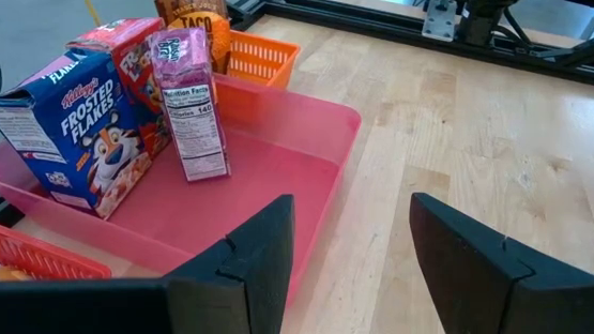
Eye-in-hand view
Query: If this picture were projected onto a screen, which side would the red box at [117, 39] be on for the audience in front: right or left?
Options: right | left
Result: left
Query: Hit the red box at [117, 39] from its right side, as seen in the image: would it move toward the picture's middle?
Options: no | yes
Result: no
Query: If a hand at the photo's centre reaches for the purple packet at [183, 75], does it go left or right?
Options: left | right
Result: left
